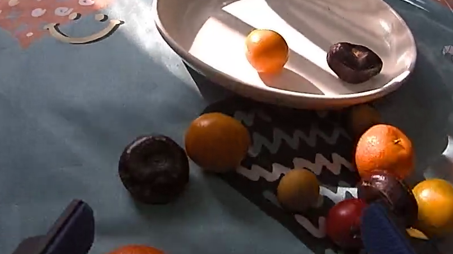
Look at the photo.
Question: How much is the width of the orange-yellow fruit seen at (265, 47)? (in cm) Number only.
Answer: 3.4

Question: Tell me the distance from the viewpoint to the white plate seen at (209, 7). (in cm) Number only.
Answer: 35.8

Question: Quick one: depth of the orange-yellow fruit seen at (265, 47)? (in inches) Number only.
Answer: 10.6

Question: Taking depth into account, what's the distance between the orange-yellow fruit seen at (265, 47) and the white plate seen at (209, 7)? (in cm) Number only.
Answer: 11.7

